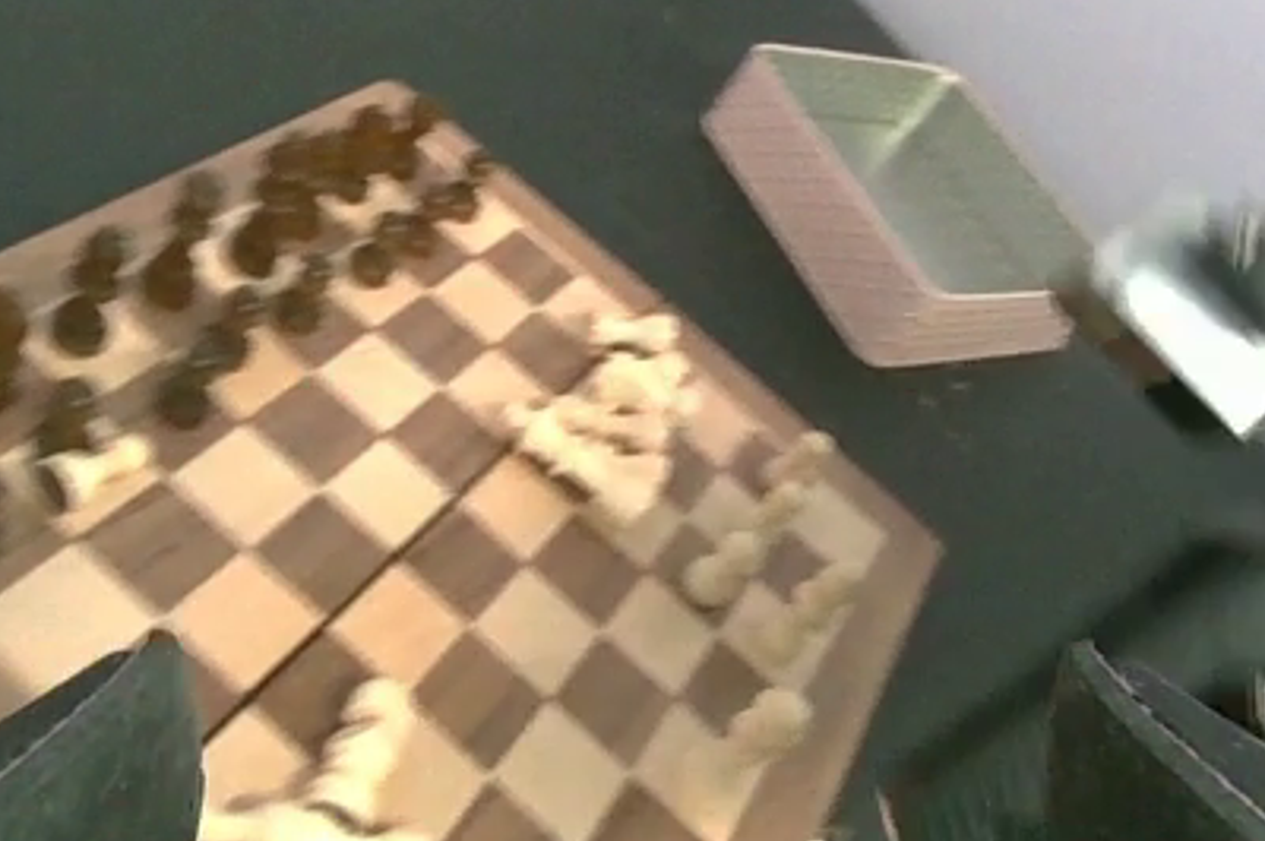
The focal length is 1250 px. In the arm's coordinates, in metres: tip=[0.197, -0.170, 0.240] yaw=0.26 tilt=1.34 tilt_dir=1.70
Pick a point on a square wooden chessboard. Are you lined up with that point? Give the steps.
Square wooden chessboard: at (343, 532)
Where the gripper would land, going straight down: below the picture
Gap right in the picture ≈ 0.019 m
Gap up in the picture ≈ 0.169 m
Picture right, in the arm's axes = (cos(yaw), sin(yaw)) = (cos(0.26), sin(0.26)) = (0.966, 0.257)
Picture up, in the arm's axes = (-sin(yaw), cos(yaw)) = (-0.257, 0.966)
Move = gap right × picture right + gap up × picture up = 0.019 × (0.966, 0.257) + 0.169 × (-0.257, 0.966) = (-0.025, 0.168) m
New position = tip + move = (0.197, -0.170) + (-0.025, 0.168) = (0.172, -0.002) m
Distance to move = √((-0.025)² + 0.168²) = 0.170 m
Lined up (within 0.02 m)? 0.170 ≥ 0.02, so no
